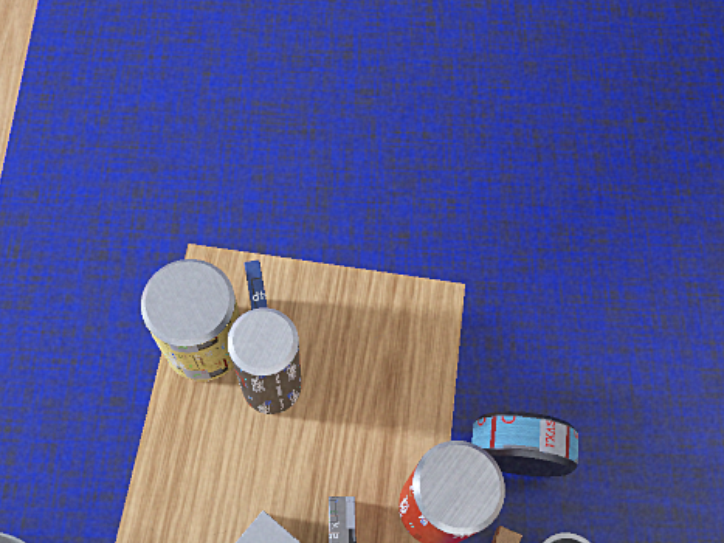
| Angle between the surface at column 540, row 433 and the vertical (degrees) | 86 |
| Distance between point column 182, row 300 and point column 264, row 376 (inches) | 4 |
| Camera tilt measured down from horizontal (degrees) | 67 |
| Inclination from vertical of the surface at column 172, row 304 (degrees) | 90 |
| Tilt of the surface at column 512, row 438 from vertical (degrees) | 65 |
